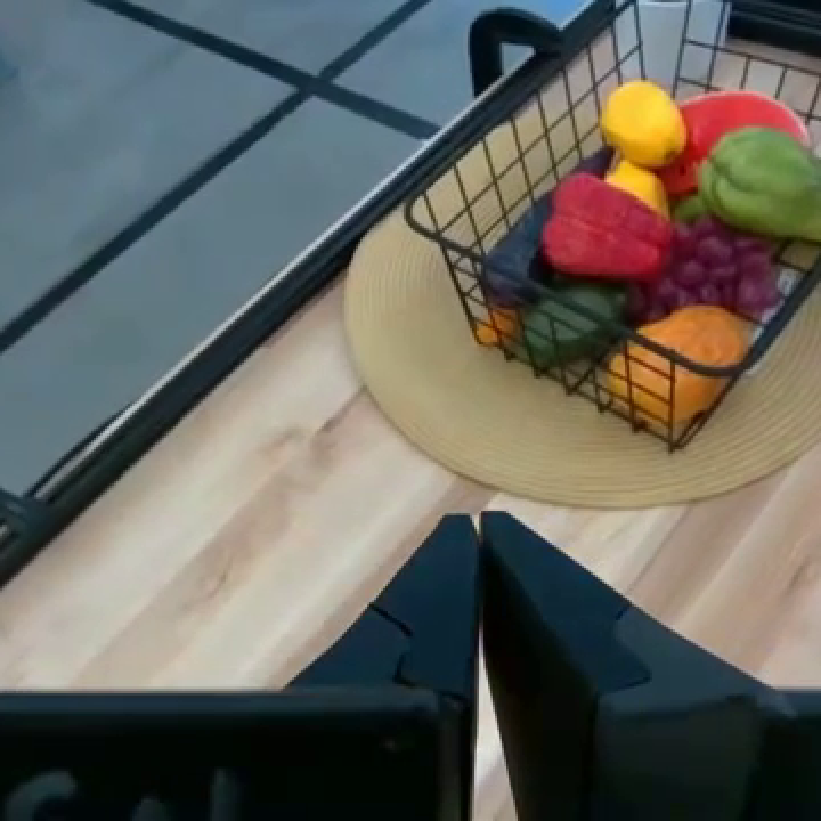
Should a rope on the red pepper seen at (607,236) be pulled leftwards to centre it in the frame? yes
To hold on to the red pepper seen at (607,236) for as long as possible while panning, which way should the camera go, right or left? right
